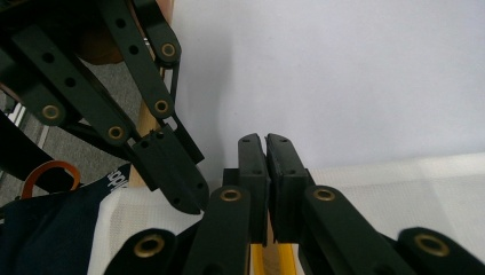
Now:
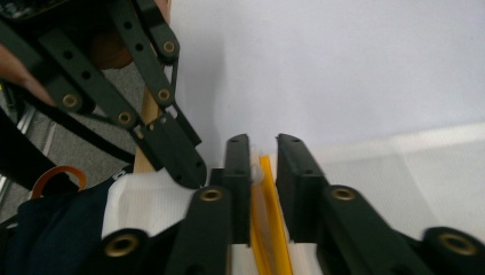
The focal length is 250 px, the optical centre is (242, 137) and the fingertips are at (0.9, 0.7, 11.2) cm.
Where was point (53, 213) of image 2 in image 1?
[43, 215]
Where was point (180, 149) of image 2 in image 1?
[178, 168]
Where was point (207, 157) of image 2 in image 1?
[210, 174]
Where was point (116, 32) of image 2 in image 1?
[107, 31]
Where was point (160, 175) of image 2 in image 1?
[157, 194]
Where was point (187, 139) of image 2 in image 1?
[187, 155]
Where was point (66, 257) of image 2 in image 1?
[55, 266]
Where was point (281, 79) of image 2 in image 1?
[294, 85]
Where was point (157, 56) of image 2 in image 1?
[154, 60]
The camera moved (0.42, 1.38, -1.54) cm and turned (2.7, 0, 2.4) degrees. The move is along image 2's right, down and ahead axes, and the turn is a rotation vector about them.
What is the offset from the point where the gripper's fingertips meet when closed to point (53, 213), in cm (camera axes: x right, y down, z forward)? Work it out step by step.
In image 1: (43, 215)
Lens distortion: small
With the camera's turn undone = (43, 215) rotated by (-2.7, 0, -2.4) degrees = (43, 237)
Shift in y = 237 − 213 = 24 px
Pixels from centre = 237 − 137 = 100 px
Depth = (focal length × move down − pixels from centre × move ahead) / shift = (250 × 1.38 − 100 × (-1.54)) / 24 = (345 − (-154)) / 24 = 499 / 24 = 20.8 cm
Right of the camera ≈ -15.9 cm
Down from the camera ≈ 6.4 cm
From the fingertips = (right, down, depth) − fingertips = (-15.9, 6.4, 20.8) − (0.9, 0.7, 11.2) = (-16.8, 5.7, 9.6) cm
Between the fingers? no
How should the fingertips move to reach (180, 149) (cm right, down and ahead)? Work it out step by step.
In image 1: (178, 168)
Lens distortion: small
With the camera's turn undone = (178, 168) rotated by (-2.7, 0, -2.4) degrees = (179, 183)
Shift in y = 183 − 149 = 34 px
Pixels from centre = 183 − 137 = 46 px
Depth = (focal length × move down − pixels from centre × move ahead) / shift = (250 × 1.38 − 46 × (-1.54)) / 34 = (345 − (-70.84)) / 34 = 415.84 / 34 = 12.2 cm
Right of the camera = (x − centre x) × depth / focal length = (180 − 242) × 12.2 / 250 = -3.0 cm
Down from the camera = (y − centre y) × depth / focal length = (149 − 137) × 12.2 / 250 = 0.6 cm
From the fingertips = (right, down, depth) − fingertips = (-3.0, 0.6, 12.2) − (0.9, 0.7, 11.2) = (-3.9, -0.1, 1.0) cm
Between the fingers? maybe
